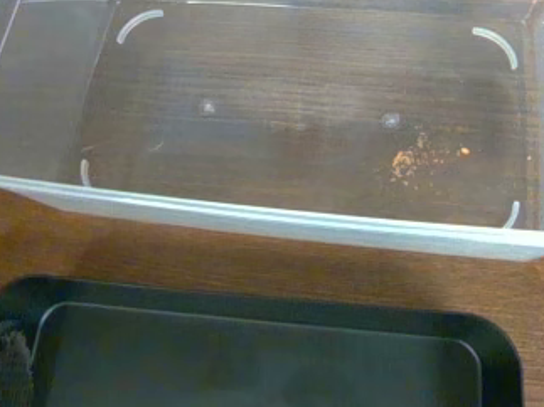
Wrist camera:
Relative to the jaws and in their own frame, the black tray near column 181, row 372 is 6.5 centimetres to the left, 16.6 centimetres down and 14.5 centimetres forward.
